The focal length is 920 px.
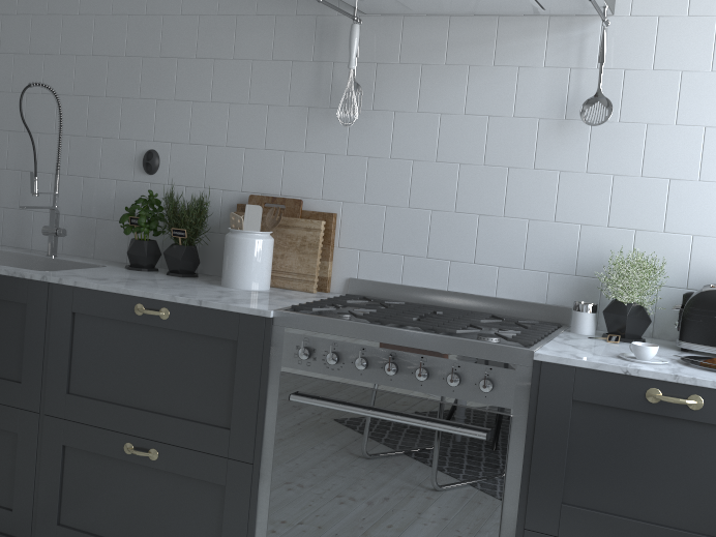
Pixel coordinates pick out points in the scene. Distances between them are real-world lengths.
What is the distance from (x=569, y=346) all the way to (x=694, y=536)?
0.57 m

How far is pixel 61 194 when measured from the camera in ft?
12.4

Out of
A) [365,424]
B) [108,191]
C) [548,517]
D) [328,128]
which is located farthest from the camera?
[108,191]

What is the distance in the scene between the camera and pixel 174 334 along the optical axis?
2.90 meters

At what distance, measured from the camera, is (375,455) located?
2.66 meters

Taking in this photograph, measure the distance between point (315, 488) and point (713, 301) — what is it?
4.14 ft

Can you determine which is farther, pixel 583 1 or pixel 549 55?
pixel 549 55

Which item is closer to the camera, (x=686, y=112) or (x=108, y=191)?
(x=686, y=112)

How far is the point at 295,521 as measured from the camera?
2765 millimetres

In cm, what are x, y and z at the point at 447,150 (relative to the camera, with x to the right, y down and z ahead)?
(31, -41, 316)

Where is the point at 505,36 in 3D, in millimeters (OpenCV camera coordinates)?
(490, -772, 3072)

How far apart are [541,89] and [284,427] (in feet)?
4.51

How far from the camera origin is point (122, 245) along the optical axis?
145 inches

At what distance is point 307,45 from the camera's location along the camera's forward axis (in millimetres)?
3334

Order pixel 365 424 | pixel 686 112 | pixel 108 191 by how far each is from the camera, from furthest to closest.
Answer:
pixel 108 191 > pixel 686 112 > pixel 365 424

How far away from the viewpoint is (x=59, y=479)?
121 inches

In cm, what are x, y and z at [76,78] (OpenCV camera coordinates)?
(-117, -79, 372)

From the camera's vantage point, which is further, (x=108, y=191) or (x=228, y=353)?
(x=108, y=191)

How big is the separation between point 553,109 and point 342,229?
2.75ft

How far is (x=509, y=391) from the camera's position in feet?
8.25

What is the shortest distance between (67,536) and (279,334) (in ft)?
3.54

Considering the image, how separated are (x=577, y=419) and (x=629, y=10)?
4.34 ft

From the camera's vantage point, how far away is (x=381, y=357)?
264cm
